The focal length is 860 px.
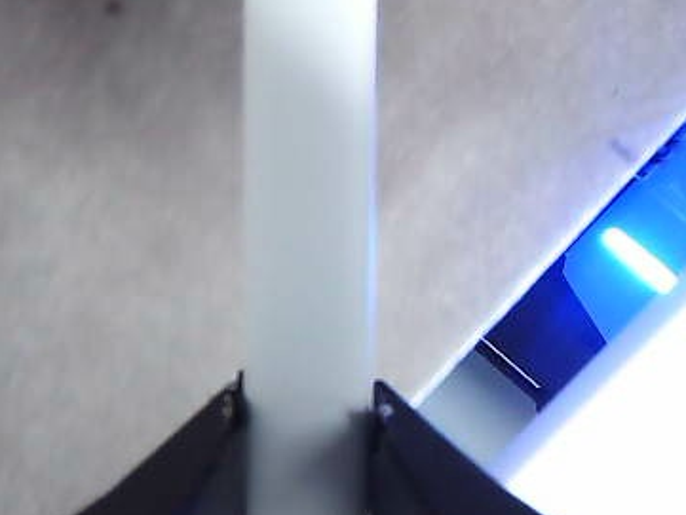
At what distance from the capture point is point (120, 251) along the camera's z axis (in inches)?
10.80

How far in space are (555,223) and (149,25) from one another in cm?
13.9

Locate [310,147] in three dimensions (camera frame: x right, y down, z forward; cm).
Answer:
(-0.4, -1.4, 10.8)

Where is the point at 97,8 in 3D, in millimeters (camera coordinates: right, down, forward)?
(-75, -76, 259)

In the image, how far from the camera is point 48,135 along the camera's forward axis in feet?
0.878

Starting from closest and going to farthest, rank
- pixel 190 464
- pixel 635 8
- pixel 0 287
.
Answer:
pixel 190 464 < pixel 635 8 < pixel 0 287

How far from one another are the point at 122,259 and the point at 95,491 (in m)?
0.081

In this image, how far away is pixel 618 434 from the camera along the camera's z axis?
29.0 cm

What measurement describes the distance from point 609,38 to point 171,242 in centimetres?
14.7

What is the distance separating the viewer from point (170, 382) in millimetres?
283

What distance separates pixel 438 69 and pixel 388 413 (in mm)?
164

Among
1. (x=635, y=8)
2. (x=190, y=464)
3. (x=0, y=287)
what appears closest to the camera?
(x=190, y=464)

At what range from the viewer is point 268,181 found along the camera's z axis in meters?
0.109

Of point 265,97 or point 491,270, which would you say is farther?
point 491,270

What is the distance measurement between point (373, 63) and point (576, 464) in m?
0.217

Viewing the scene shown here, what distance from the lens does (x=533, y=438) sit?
0.296m

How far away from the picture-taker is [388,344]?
279 millimetres

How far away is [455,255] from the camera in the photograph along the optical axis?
272 mm

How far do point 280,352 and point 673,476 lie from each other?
224mm

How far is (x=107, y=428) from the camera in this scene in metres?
0.287

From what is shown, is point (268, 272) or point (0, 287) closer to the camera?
point (268, 272)

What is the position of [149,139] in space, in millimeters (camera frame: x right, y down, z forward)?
(-61, -37, 267)

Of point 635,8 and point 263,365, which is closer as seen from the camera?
point 263,365
